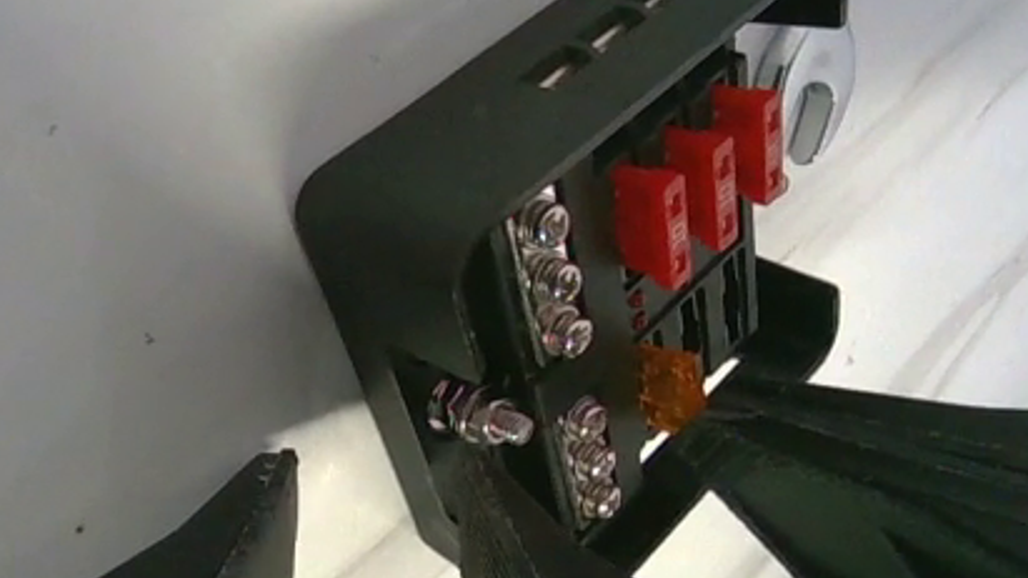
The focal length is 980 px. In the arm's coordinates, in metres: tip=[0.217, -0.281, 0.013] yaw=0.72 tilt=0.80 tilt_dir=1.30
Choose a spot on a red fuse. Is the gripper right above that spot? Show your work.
Red fuse: at (651, 196)
Where the gripper would land: (306, 443)
Gap right in the picture: about 0.039 m
Gap up in the picture: about 0.039 m
Picture right, in the arm's axes = (cos(yaw), sin(yaw)) = (cos(0.72), sin(0.72)) = (0.752, 0.659)
Picture up, in the arm's axes = (-sin(yaw), cos(yaw)) = (-0.659, 0.752)
Move = gap right * picture right + gap up * picture up = 0.039 * (0.752, 0.659) + 0.039 * (-0.659, 0.752) = (0.004, 0.055) m
New position = tip + move = (0.217, -0.281) + (0.004, 0.055) = (0.221, -0.226) m
Length of the move = sqrt(0.004^2 + 0.055^2) = 0.055 m
Lined up (within 0.02 m)? 0.055 >= 0.02, so no
